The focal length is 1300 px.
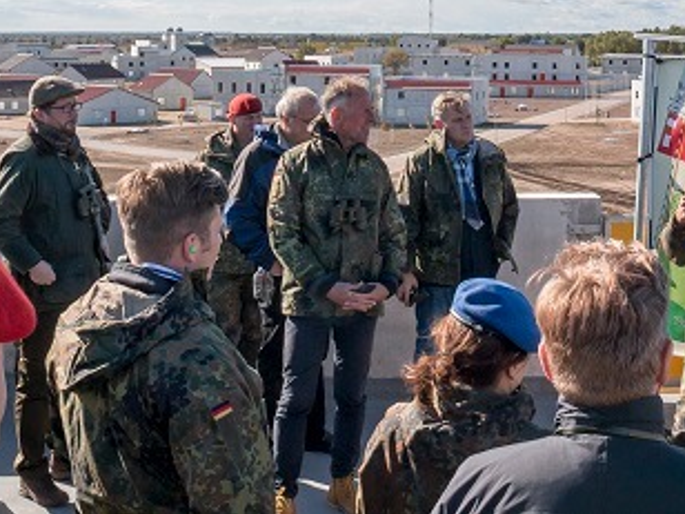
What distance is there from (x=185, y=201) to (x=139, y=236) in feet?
0.48

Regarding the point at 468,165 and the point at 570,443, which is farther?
the point at 468,165

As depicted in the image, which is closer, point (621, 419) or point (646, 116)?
point (621, 419)

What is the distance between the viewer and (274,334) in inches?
247

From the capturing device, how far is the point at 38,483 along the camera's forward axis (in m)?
5.23

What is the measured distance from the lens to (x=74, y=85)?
5375 millimetres

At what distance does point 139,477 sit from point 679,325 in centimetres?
432

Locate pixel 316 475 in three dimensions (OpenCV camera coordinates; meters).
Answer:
(-0.11, 0.97, 5.77)

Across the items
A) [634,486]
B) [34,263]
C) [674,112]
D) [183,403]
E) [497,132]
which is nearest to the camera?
[634,486]

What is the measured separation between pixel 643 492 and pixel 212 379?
1091 millimetres

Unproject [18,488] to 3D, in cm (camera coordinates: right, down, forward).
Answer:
(-137, 98, 545)

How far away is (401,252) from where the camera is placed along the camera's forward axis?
545 centimetres

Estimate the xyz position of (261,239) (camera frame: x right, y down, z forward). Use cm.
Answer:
(-37, -8, 584)

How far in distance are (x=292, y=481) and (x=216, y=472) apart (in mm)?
2277

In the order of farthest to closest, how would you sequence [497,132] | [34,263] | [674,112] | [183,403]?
[497,132] > [674,112] > [34,263] > [183,403]

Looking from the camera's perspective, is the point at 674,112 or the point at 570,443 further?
the point at 674,112

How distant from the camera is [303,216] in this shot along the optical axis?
529 cm

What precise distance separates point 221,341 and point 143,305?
0.66 ft

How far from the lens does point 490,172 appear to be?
606cm

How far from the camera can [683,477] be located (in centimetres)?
218

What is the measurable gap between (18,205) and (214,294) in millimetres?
1226

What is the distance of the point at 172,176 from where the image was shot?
324 cm

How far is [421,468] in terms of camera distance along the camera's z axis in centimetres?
302
